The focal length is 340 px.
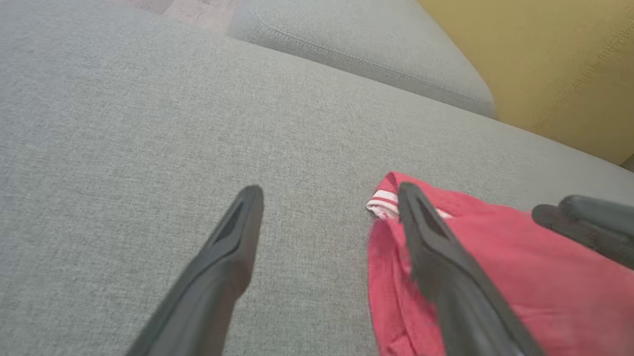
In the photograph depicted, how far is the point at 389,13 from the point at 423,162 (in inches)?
22.70

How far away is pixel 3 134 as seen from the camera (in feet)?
0.651

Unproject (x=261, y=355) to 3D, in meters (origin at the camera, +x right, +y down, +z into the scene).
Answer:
(-0.026, 0.084, 0.165)

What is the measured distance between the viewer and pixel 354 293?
0.201m

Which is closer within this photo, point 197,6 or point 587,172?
point 587,172

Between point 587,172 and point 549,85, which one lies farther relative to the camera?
point 549,85

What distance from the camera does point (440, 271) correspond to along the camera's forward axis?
3.00 inches

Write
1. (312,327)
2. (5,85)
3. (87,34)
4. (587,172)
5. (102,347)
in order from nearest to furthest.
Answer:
(102,347) < (312,327) < (5,85) < (87,34) < (587,172)

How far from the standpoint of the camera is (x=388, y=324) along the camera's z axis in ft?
0.613

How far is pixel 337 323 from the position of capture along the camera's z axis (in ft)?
0.611

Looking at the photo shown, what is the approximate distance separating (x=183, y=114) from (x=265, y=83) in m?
0.101

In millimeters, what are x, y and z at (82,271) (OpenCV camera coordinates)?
(-110, 44, 162)

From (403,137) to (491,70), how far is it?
62.4 cm

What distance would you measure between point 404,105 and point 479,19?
2.241ft

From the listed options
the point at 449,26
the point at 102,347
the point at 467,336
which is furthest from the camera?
the point at 449,26

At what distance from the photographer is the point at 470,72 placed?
0.725 metres

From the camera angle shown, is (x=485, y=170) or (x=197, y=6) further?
(x=197, y=6)

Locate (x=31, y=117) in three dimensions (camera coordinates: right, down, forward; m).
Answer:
(-0.180, -0.038, 0.214)

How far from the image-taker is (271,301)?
0.182m

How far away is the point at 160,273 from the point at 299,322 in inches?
2.93

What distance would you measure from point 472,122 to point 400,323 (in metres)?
0.341

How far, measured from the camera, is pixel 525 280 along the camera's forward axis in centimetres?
20.7

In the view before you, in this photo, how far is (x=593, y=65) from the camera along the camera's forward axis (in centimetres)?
59.0
